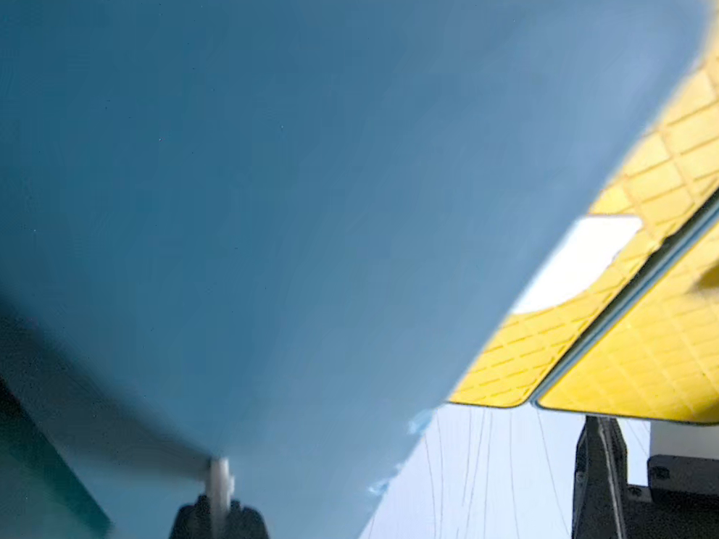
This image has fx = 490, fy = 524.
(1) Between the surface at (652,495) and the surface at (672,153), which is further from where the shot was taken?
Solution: The surface at (652,495)
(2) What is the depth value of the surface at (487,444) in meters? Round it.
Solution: About 0.75 metres
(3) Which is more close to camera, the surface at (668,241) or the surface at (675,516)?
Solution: The surface at (668,241)
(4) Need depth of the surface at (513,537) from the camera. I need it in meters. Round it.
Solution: About 0.70 metres
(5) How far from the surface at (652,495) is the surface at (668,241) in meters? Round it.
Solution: About 0.17 metres
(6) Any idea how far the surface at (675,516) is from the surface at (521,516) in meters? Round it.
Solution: About 0.49 metres
